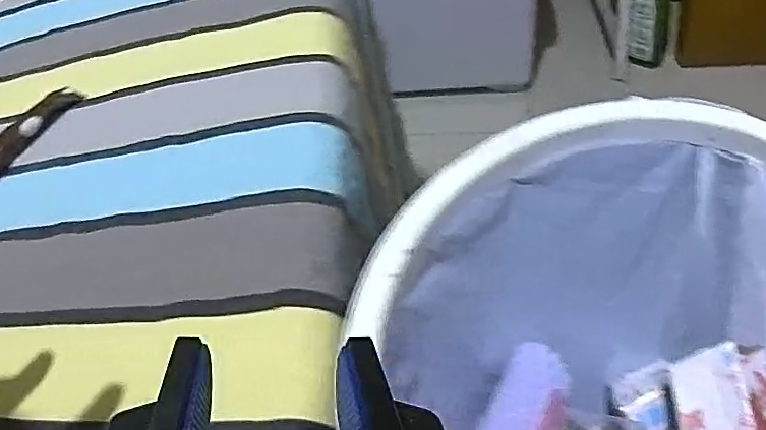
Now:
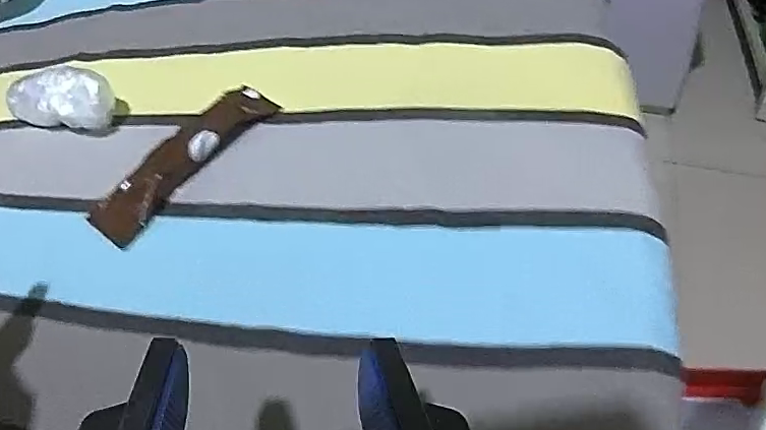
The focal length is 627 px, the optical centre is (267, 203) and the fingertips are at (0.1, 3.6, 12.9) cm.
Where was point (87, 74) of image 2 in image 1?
out of view
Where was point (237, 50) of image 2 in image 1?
[63, 65]
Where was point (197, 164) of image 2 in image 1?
[28, 139]
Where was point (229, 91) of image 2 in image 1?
[52, 92]
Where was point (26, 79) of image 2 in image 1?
out of view
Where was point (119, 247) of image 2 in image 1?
out of view
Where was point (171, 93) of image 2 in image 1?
[17, 101]
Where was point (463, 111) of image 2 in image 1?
[203, 73]
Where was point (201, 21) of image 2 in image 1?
[41, 51]
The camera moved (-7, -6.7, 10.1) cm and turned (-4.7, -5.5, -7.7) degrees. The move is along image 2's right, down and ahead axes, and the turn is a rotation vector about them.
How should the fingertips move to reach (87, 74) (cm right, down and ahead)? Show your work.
In image 1: out of view, so can't triangulate
Depth by eye ≈ 28.1 cm
Right of the camera ≈ -8.4 cm
Down from the camera ≈ -6.0 cm
Offset = (right, down, depth) - fingertips = (-8.4, -6.0, 28.1) - (0.1, 3.6, 12.9) = (-8.5, -9.6, 15.2) cm
Between the fingers? no
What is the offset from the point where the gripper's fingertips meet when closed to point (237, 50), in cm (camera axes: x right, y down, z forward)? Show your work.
In image 1: (63, 65)
Lens distortion: too large to triangulate
Depth by eye ≈ 30.8 cm
Right of the camera ≈ -1.5 cm
Down from the camera ≈ -7.7 cm
Offset = (right, down, depth) - fingertips = (-1.5, -7.7, 30.8) - (0.1, 3.6, 12.9) = (-1.6, -11.3, 17.9) cm
Between the fingers? no
